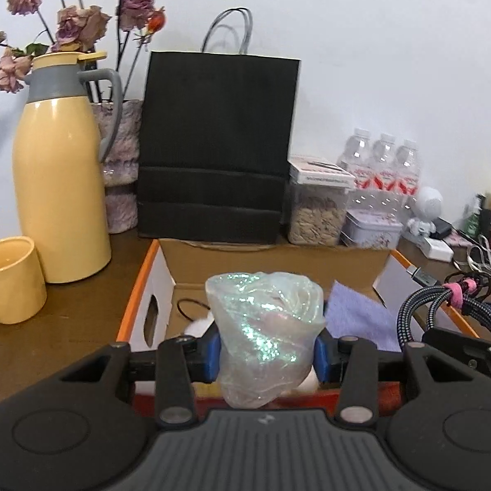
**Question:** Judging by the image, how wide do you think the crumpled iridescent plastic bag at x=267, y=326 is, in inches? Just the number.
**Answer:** 1.6

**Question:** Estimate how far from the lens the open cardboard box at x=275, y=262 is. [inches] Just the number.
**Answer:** 15.8

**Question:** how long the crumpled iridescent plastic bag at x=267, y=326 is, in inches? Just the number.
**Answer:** 2.3

